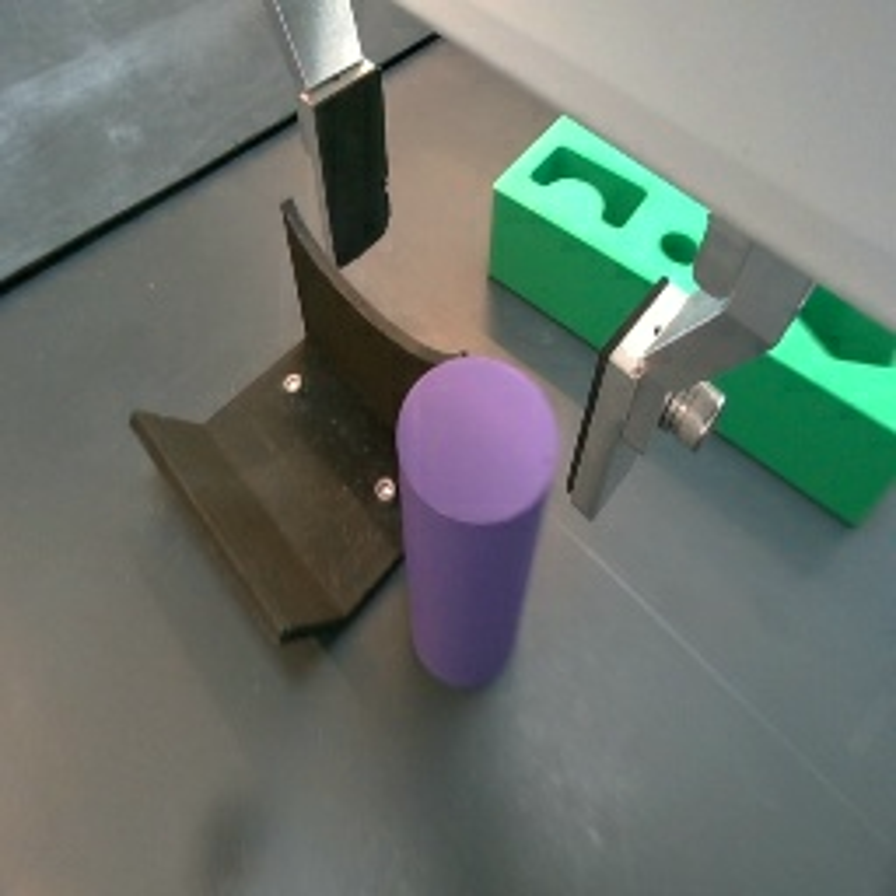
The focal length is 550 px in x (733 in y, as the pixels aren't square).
how wide would u say the tall purple cylinder is
(Unit: centimetres) Number only.
Answer:
4.3
What's the depth of the tall purple cylinder in this frame? (Unit: centimetres) Number only.
Answer:
16.8
